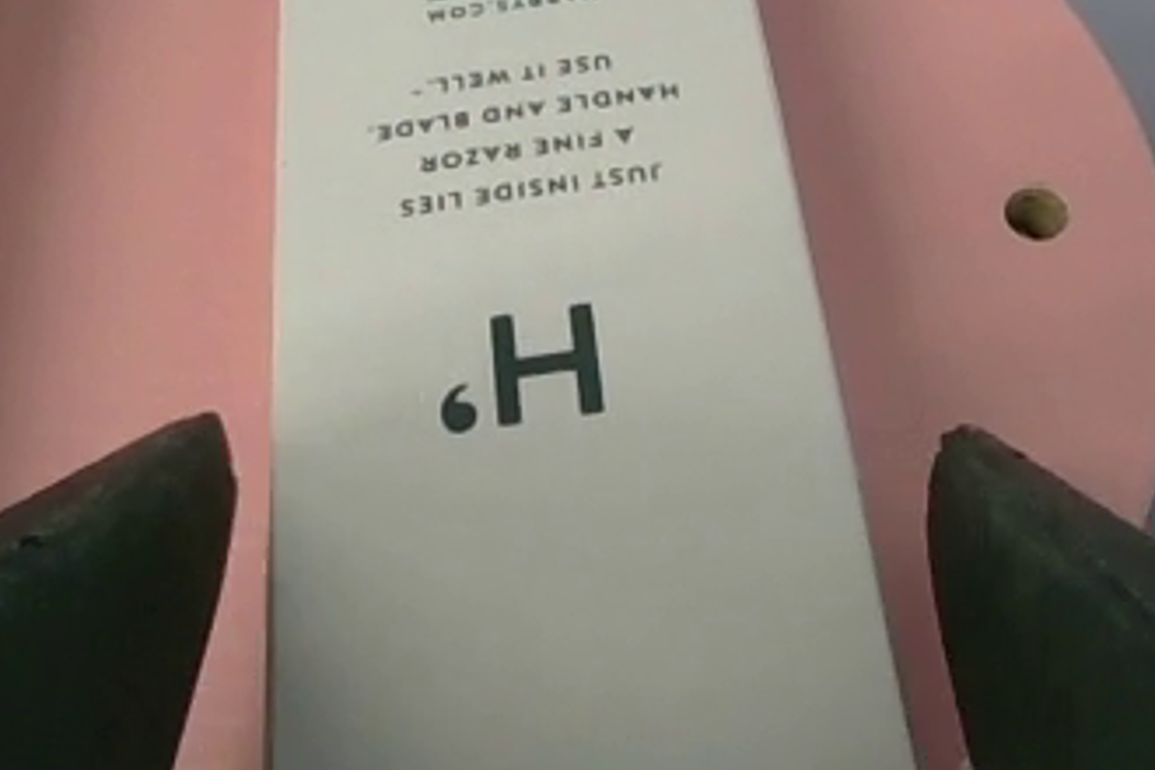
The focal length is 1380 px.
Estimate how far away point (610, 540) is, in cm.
12.7
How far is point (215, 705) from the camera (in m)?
0.15
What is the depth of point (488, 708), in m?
0.12
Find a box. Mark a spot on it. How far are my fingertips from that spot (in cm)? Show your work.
Where the fingertips would meet: at (568, 457), depth: about 14.9 cm
Box: at (579, 624), depth: about 12.3 cm
Ahead = object depth - fingertip depth = 12.3 - 14.9 = -2.6 cm
Right of the fingertips: about 0.2 cm
Down from the fingertips: about 1.2 cm
Distance = sqrt(ahead^2 + right^2 + down^2) = sqrt((-2.6)^2 + 0.2^2 + 1.2^2) = 2.9 cm
